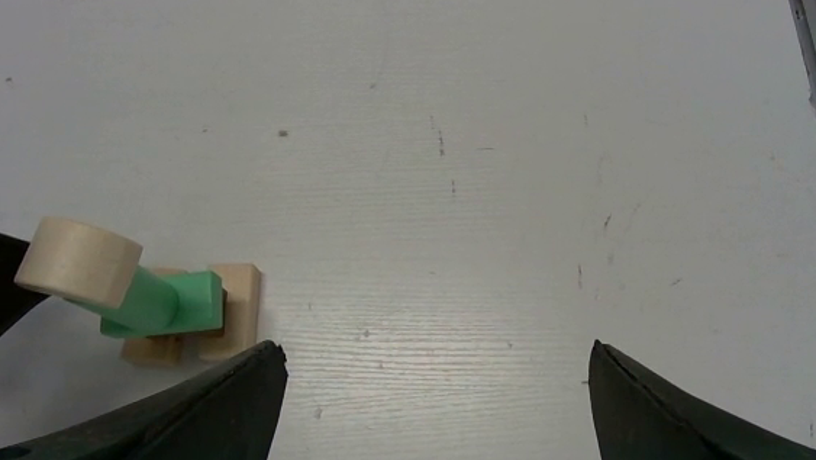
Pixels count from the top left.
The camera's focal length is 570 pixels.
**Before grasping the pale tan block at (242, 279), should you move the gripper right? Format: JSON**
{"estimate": false}

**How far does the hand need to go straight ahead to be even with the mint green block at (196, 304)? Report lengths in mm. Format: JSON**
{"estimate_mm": 105}

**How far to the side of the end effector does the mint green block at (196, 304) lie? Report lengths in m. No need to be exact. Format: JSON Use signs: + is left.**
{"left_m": 0.14}

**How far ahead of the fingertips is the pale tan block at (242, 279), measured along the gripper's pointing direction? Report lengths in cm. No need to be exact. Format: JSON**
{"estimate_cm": 15}

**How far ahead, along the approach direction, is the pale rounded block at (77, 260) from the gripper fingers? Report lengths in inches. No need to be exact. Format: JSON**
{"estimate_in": 3}

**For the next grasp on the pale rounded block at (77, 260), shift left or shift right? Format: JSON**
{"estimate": "left"}

